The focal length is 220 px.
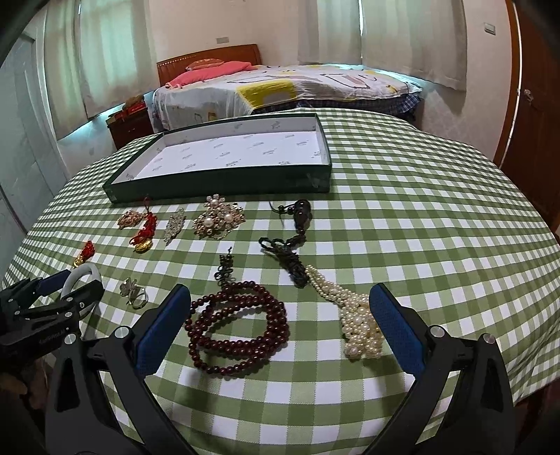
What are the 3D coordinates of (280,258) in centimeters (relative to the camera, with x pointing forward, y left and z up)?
(17.2, -0.1, -2.7)

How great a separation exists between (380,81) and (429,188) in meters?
1.26

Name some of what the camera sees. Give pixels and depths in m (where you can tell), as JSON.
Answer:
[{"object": "dark red bead bracelet", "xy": [238, 326]}, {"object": "bangle", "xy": [75, 277]}, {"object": "pearl necklace", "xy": [357, 322]}, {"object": "dark tassel", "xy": [291, 252], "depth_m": 0.167}]

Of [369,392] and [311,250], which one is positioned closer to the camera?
[369,392]

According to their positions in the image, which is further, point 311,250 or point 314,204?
point 314,204

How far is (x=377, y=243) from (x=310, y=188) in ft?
0.31

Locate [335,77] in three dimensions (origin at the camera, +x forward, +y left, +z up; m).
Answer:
(0.906, -0.288, 0.773)

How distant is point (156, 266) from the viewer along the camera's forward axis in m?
0.18

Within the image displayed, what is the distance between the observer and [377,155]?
0.30 metres

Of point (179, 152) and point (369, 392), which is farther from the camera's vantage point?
point (179, 152)

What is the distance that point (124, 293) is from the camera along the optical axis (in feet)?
0.47

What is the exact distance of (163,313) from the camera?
0.08 metres

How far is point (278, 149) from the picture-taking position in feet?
1.07

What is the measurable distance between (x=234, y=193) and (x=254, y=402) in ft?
0.69

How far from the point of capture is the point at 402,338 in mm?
69

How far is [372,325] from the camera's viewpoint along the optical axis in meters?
0.11

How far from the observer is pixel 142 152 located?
13.33 inches

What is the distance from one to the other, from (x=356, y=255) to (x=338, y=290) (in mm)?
42
